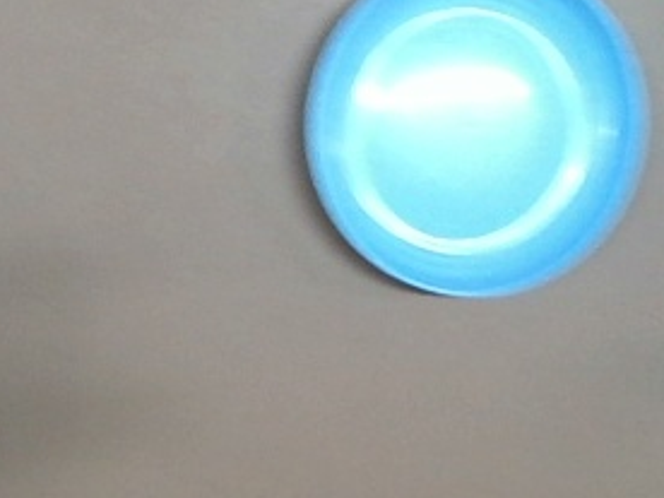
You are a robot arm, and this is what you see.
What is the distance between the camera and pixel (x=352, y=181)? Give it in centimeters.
roughly 54.7 cm
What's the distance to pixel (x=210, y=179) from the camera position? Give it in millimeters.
roughly 547 mm
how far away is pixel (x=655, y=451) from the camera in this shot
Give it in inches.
roughly 24.3 in
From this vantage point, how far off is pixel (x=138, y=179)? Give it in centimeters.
roughly 54.0 cm
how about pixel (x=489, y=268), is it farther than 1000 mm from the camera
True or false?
false
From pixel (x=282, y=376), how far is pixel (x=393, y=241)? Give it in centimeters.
roughly 10.6 cm
